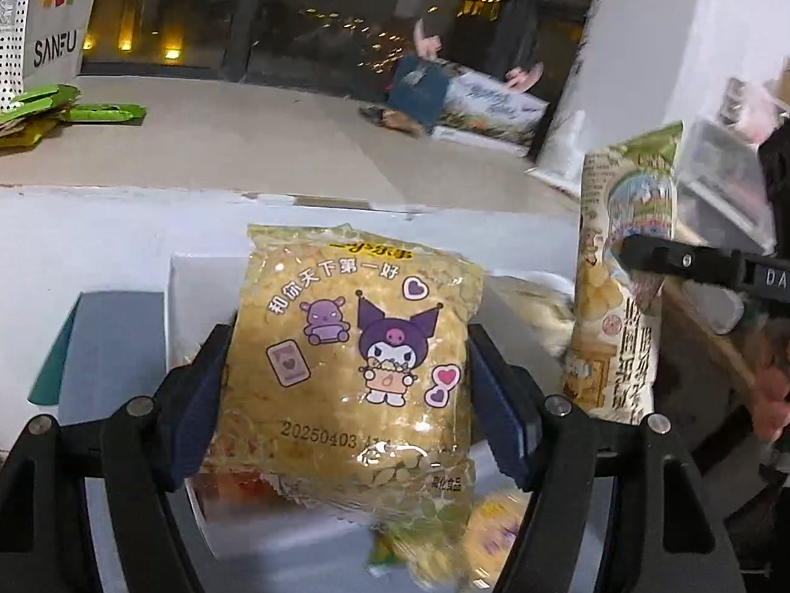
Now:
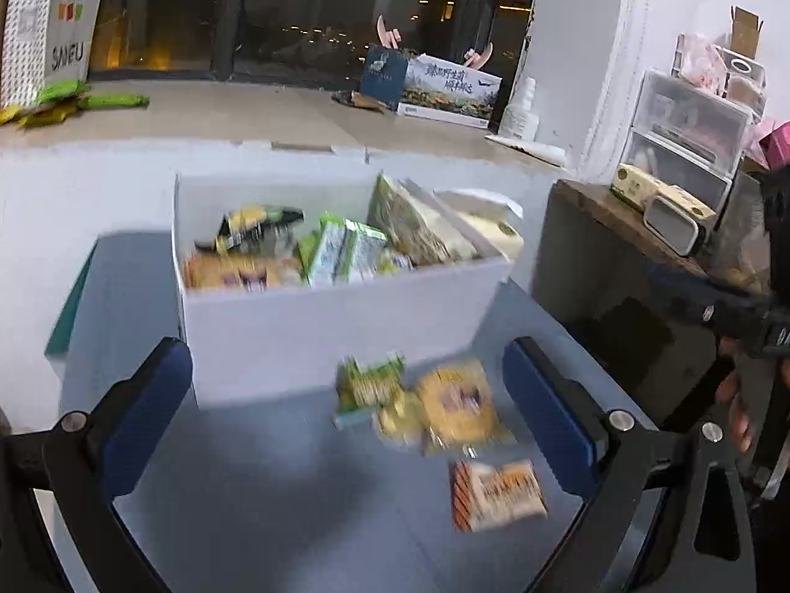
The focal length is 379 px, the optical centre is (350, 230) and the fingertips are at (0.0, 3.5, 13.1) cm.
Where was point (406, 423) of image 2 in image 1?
[445, 569]
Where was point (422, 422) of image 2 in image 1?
[462, 569]
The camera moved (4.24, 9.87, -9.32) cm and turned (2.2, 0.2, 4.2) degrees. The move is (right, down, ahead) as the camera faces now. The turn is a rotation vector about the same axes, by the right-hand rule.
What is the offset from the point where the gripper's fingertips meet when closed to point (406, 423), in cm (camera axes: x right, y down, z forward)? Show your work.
In image 1: (445, 569)
Lens distortion: too large to triangulate
Depth by eye ~ 27.7 cm
Right of the camera ~ 4.6 cm
Down from the camera ~ 15.7 cm
From the fingertips = (right, down, depth) - fingertips = (4.6, 15.7, 27.7) - (0.0, 3.5, 13.1) = (4.6, 12.2, 14.6) cm
Would the fingertips close on that exact spot? no
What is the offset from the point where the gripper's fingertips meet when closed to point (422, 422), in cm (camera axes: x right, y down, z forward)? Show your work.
In image 1: (462, 569)
Lens distortion: too large to triangulate
Depth by eye ~ 28.0 cm
Right of the camera ~ 6.0 cm
Down from the camera ~ 15.8 cm
From the fingertips = (right, down, depth) - fingertips = (6.0, 15.8, 28.0) - (0.0, 3.5, 13.1) = (6.0, 12.3, 14.9) cm
Would the fingertips close on that exact spot? no
